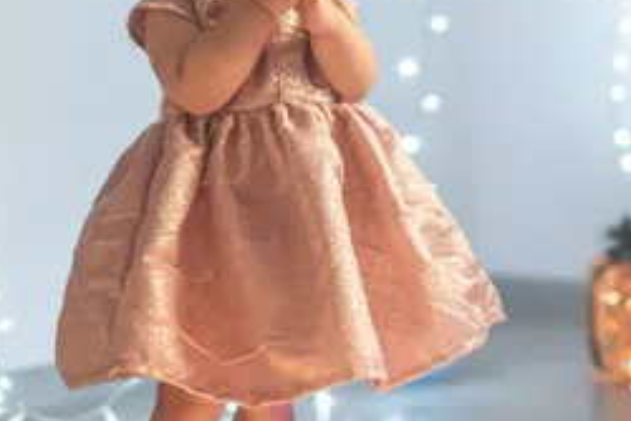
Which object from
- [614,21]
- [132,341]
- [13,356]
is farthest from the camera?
[614,21]

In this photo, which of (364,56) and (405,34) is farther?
(405,34)

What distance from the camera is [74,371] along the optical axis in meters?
2.46

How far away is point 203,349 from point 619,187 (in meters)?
2.00

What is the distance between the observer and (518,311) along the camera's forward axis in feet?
14.5

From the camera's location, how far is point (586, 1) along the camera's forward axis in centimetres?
433

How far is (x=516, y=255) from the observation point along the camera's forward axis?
4.45 m

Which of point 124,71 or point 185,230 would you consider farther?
point 124,71

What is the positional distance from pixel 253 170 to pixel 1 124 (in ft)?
3.70

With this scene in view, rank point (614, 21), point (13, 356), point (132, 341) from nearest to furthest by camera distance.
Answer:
point (132, 341), point (13, 356), point (614, 21)

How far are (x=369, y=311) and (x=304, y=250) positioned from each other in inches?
5.4

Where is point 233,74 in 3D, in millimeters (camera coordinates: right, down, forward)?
(-83, -138, 2432)

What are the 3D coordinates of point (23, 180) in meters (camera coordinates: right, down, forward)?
(-0.43, -0.05, 3.57)

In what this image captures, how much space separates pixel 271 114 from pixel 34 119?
114cm

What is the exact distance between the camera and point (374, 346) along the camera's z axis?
2410 mm

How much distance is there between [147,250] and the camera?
7.96 ft

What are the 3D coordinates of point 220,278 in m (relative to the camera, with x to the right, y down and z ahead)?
(-0.10, 0.07, 2.46)

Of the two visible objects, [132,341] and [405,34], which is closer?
[132,341]

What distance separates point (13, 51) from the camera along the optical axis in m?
3.54

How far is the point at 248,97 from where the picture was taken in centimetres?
250

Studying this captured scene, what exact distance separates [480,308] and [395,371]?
120 mm

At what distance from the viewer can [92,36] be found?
144 inches

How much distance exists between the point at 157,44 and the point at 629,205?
1.95 meters
